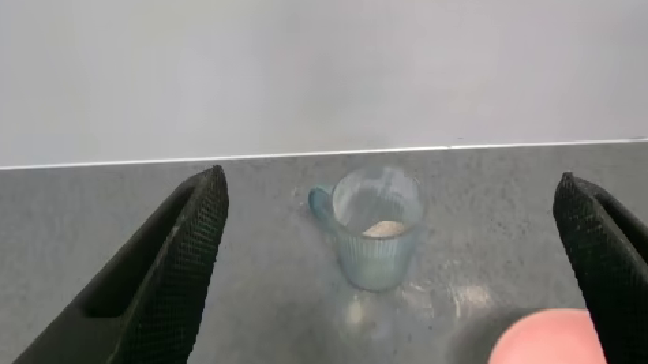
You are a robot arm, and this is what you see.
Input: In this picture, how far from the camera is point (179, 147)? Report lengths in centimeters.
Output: Roughly 56.9 cm.
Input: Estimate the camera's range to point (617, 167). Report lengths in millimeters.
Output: Roughly 521 mm.
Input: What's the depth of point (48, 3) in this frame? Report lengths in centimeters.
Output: Roughly 43.5 cm.
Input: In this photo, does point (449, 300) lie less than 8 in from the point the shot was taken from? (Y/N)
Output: N.
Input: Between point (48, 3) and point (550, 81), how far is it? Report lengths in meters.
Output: Roughly 0.517 m.
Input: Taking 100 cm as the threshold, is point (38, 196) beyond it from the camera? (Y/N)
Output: N.
